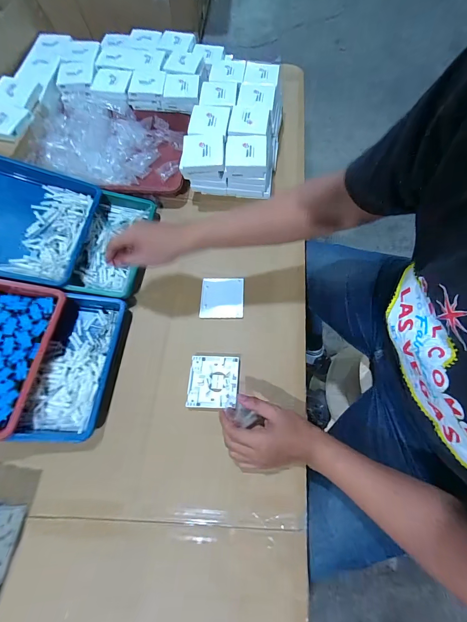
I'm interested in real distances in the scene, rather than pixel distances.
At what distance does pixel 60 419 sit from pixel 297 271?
1.625 feet

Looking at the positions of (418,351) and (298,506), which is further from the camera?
(298,506)

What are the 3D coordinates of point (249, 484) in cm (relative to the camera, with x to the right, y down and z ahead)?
(3.4, 27.1, 52.6)

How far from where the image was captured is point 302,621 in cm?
46.2

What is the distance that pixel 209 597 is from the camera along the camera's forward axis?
48.5 cm

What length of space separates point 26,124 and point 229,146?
1.503 feet

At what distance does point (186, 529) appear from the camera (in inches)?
20.06

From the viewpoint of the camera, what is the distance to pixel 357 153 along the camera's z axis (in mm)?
1620

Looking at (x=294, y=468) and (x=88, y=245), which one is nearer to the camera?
(x=294, y=468)

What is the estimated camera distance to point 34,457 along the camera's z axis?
0.558 m

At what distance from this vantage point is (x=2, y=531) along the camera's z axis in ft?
1.634

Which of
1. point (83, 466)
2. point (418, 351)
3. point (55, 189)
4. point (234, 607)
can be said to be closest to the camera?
point (418, 351)

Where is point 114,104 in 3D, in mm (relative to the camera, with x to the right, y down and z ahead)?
(-287, -520, 681)

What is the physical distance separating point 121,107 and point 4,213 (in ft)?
1.188

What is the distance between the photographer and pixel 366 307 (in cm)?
56.4

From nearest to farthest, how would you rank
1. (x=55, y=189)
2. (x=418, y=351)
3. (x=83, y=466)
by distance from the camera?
1. (x=418, y=351)
2. (x=83, y=466)
3. (x=55, y=189)

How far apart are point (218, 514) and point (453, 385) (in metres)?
0.408

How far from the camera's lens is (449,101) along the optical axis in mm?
191

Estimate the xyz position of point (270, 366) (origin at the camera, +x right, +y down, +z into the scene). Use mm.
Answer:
(76, 93, 568)

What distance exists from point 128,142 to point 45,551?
0.795 m

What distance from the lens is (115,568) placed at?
50.3cm

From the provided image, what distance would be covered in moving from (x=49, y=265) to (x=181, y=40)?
0.698 metres

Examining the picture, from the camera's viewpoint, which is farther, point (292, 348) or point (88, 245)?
point (88, 245)
